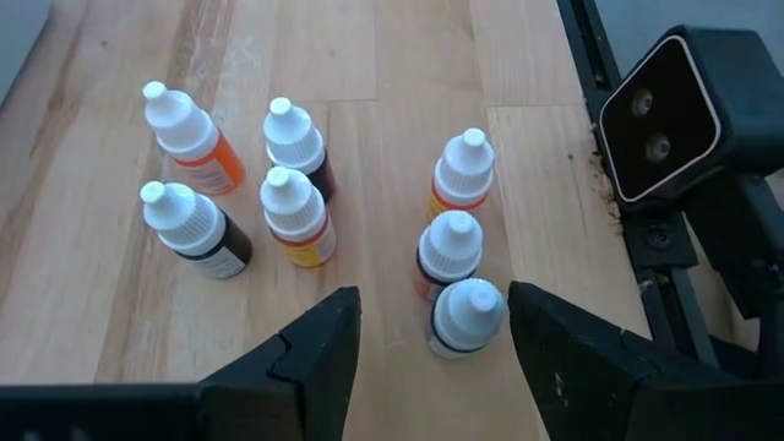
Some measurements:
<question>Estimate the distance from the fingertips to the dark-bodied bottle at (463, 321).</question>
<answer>1.3 cm.</answer>
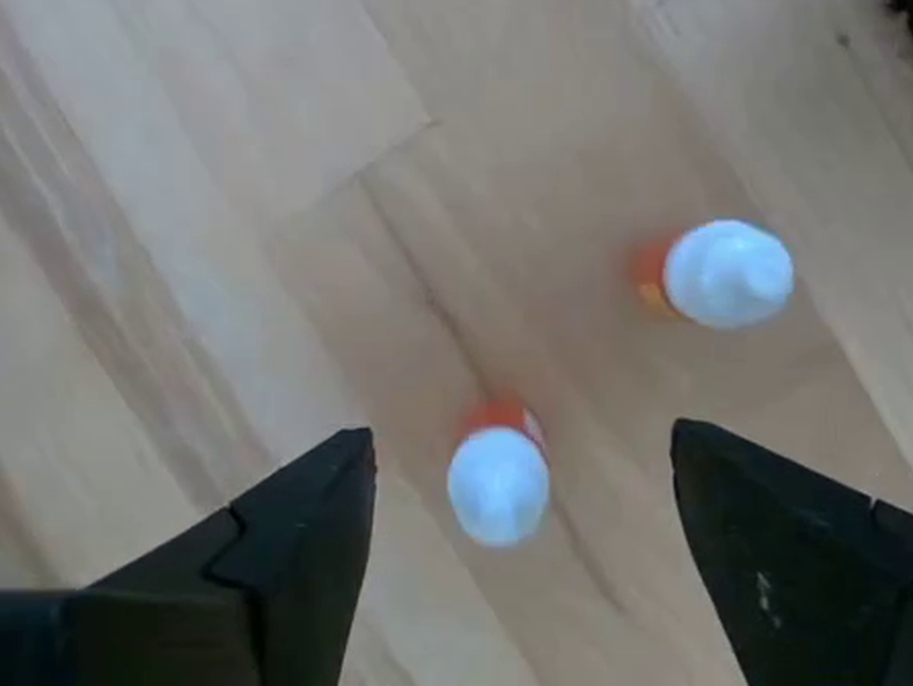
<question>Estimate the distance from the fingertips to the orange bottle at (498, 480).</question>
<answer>0.8 cm.</answer>
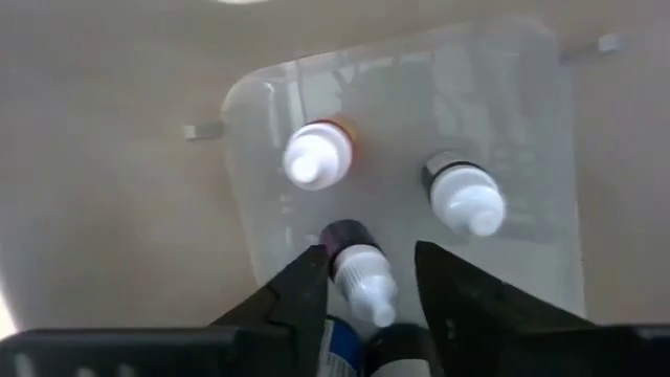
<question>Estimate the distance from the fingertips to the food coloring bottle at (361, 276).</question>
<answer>2.4 cm.</answer>
